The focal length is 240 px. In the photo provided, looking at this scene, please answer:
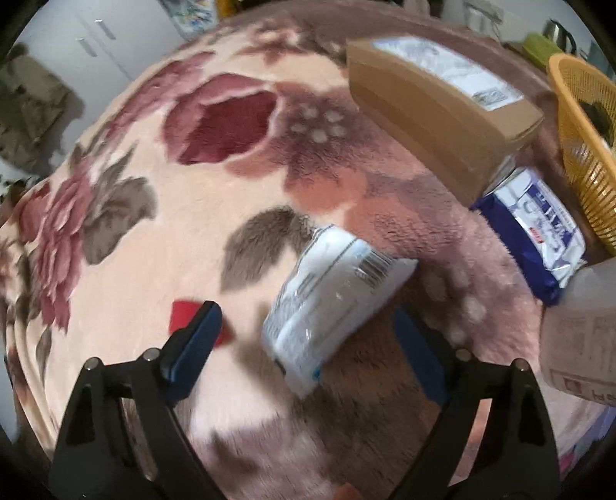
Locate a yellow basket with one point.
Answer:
(585,145)

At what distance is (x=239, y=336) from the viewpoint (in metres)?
0.164

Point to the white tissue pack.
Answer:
(331, 304)

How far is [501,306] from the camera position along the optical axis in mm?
121

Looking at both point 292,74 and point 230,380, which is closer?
point 230,380

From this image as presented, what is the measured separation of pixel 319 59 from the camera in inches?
10.52

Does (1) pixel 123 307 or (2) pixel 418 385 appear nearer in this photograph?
(2) pixel 418 385

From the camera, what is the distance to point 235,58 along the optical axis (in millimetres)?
315

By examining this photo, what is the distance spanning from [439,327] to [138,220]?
31.6 centimetres

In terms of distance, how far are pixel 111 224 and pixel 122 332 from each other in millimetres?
173

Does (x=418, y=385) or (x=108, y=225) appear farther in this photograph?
(x=108, y=225)

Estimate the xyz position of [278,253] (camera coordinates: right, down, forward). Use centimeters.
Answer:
(-1.9, 0.6, 17.5)

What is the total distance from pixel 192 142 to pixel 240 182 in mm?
113

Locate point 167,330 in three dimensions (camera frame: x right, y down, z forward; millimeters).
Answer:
(-123, 77, 177)

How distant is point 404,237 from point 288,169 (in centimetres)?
11.4

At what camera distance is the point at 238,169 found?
21.4 centimetres

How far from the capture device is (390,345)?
131 mm

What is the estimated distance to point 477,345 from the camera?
11.5cm

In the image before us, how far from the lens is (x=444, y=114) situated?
11.0cm

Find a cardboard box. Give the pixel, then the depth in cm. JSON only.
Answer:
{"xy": [443, 115], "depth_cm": 11.2}
